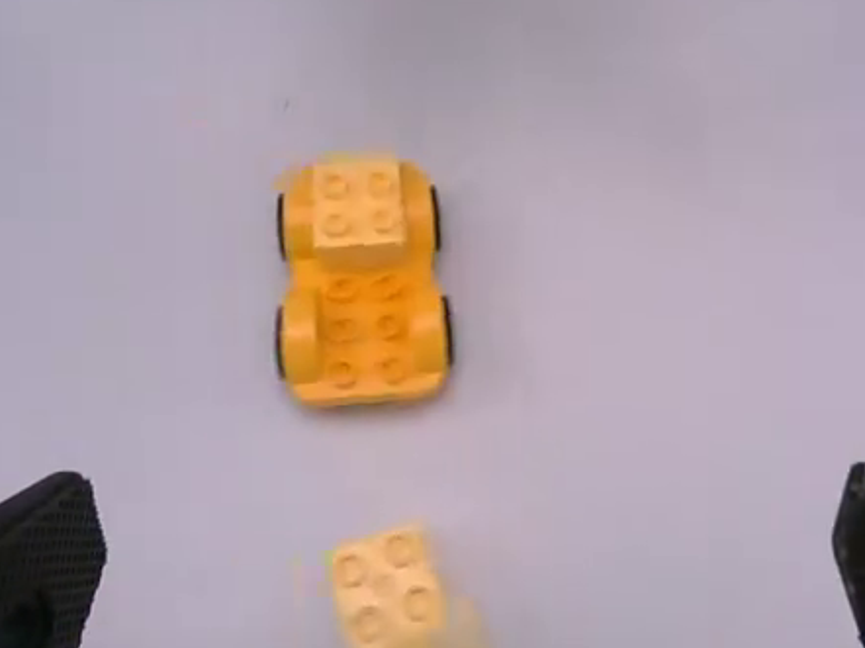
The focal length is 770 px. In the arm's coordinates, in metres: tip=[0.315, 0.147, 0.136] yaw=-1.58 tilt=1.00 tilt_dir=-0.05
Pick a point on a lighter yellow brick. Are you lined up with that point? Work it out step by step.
Lighter yellow brick: pixel (357, 212)
Going straight down, the gripper lands at: (433, 616)
Error right in the picture ~ -0.029 m
Error up in the picture ~ 0.126 m
Picture right, in the arm's axes = (cos(yaw), sin(yaw)) = (cos(-1.58), sin(-1.58)) = (-0.009, -1.000)
Picture up, in the arm's axes = (-sin(yaw), cos(yaw)) = (1.000, -0.009)
Move = error right * picture right + error up * picture up = -0.029 * (-0.009, -1.000) + 0.126 * (1.000, -0.009) = (0.126, 0.028) m
Target = tip + move = (0.315, 0.147) + (0.126, 0.028) = (0.441, 0.175) m
Length of the move = sqrt(0.126**2 + 0.028**2) = 0.129 m
Lined up (within 0.02 m)? 0.129 >= 0.02, so no
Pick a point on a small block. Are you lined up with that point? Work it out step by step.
Small block: pixel (390, 596)
Going straight down, the gripper lands at: (433, 616)
Error right in the picture ~ -0.013 m
Error up in the picture ~ 0.005 m
Picture right, in the arm's axes = (cos(yaw), sin(yaw)) = (cos(-1.58), sin(-1.58)) = (-0.009, -1.000)
Picture up, in the arm's axes = (-sin(yaw), cos(yaw)) = (1.000, -0.009)
Move = error right * picture right + error up * picture up = -0.013 * (-0.009, -1.000) + 0.005 * (1.000, -0.009) = (0.005, 0.013) m
Target = tip + move = (0.315, 0.147) + (0.005, 0.013) = (0.320, 0.160) m
Length of the move = sqrt(0.005**2 + 0.013**2) = 0.014 m
Lined up (within 0.02 m)? 0.014 < 0.02, so yes
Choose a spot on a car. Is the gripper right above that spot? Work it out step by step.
Car: pixel (364, 341)
Going straight down, the gripper lands at: (433, 616)
Error right in the picture ~ -0.025 m
Error up in the picture ~ 0.086 m
Picture right, in the arm's axes = (cos(yaw), sin(yaw)) = (cos(-1.58), sin(-1.58)) = (-0.009, -1.000)
Picture up, in the arm's axes = (-sin(yaw), cos(yaw)) = (1.000, -0.009)
Move = error right * picture right + error up * picture up = -0.025 * (-0.009, -1.000) + 0.086 * (1.000, -0.009) = (0.086, 0.024) m
Target = tip + move = (0.315, 0.147) + (0.086, 0.024) = (0.401, 0.171) m
Length of the move = sqrt(0.086**2 + 0.024**2) = 0.089 m
Lined up (within 0.02 m)? 0.089 >= 0.02, so no
